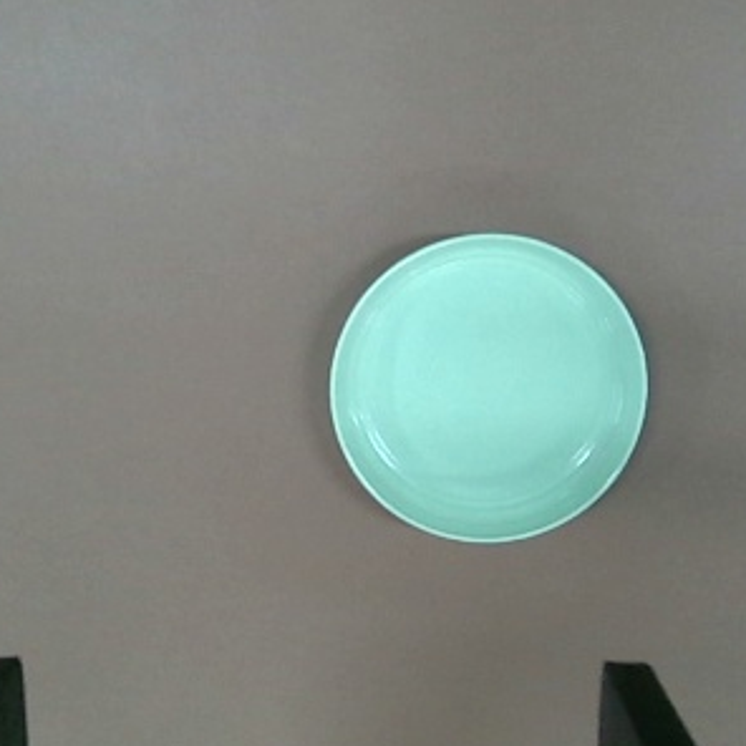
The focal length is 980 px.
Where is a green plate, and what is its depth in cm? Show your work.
Position in the image: (492, 386)
Edge pixels: (331, 389), (648, 389)
Size in the image = 648 - 331 = 317 px
Actual size: about 20.1 cm
Distance = focal length * actual size / size in the image = 980 * 20.1 / 317 = 62.1 cm
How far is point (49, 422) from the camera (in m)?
0.653
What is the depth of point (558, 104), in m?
0.614
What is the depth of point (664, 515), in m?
0.660
